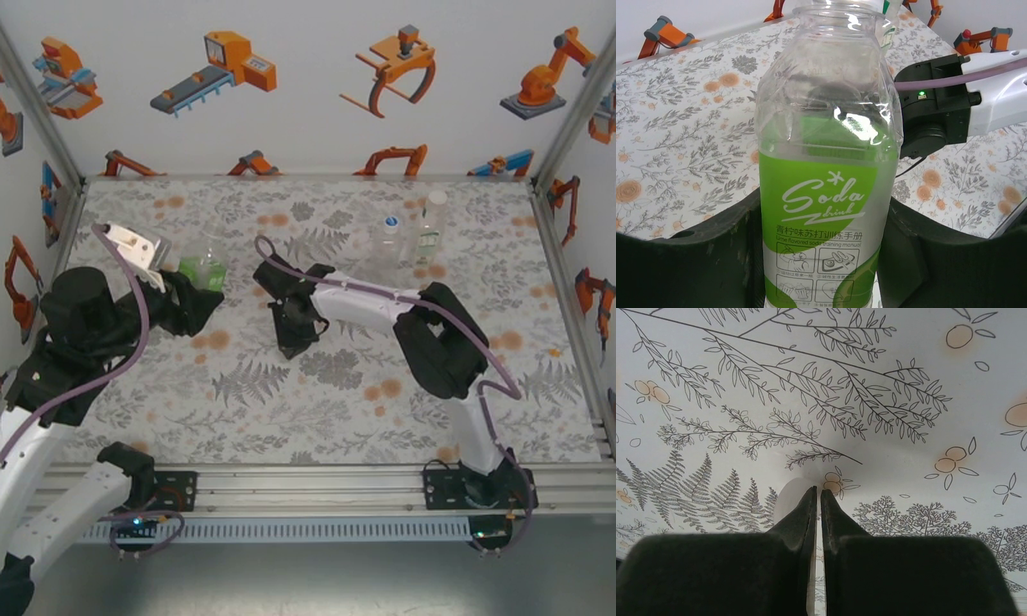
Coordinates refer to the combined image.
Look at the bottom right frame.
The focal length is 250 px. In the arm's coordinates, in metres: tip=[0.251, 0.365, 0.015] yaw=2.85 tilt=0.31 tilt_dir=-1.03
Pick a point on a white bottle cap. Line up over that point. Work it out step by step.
White bottle cap: pixel (783, 503)
Going straight down, the gripper lands at: (821, 489)
Offset right in the image: about -0.026 m
Offset up in the image: about -0.018 m
Image right, in the arm's axes = (cos(yaw), sin(yaw)) = (cos(2.85), sin(2.85)) = (-0.958, 0.287)
Image up, in the arm's axes = (-sin(yaw), cos(yaw)) = (-0.287, -0.958)
Move = offset right * image right + offset up * image up = -0.026 * (-0.958, 0.287) + (-0.018) * (-0.287, -0.958) = (0.030, 0.010) m
New position = tip + move = (0.251, 0.365) + (0.030, 0.010) = (0.281, 0.375) m
Length of the move = sqrt(0.030^2 + 0.010^2) = 0.032 m
Already lined up (within 0.02 m)? 0.032 >= 0.02, so no
